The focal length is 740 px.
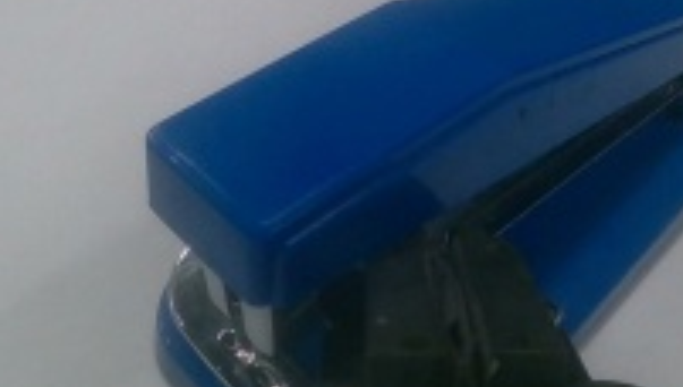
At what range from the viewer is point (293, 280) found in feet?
0.234

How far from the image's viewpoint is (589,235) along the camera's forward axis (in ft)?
0.425

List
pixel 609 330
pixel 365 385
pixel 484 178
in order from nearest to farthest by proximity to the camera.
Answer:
pixel 365 385 → pixel 484 178 → pixel 609 330

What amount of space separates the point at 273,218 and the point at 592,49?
50mm

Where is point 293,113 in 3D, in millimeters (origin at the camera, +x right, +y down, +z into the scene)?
(-5, -8, 77)

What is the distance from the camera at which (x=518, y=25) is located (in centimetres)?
9.6

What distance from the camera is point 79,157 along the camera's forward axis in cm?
16.3

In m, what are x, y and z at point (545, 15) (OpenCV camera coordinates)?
(0.027, -0.024, 0.100)

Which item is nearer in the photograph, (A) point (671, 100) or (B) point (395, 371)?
(B) point (395, 371)

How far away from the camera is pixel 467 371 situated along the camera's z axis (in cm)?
7.3

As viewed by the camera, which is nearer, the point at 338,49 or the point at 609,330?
the point at 338,49

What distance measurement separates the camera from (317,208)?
7.7 cm

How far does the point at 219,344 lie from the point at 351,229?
0.046m

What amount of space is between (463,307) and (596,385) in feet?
0.054

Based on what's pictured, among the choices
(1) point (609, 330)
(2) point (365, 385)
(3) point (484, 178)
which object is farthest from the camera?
(1) point (609, 330)

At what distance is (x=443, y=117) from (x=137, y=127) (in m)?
0.106

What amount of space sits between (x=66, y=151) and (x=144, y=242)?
3.3cm

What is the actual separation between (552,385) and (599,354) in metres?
0.063

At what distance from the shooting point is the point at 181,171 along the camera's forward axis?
7.1 centimetres

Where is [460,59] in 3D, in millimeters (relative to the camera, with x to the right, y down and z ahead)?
(14, -16, 87)

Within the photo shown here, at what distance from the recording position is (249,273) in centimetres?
7.1

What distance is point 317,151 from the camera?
0.077 metres

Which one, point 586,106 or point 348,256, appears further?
point 586,106
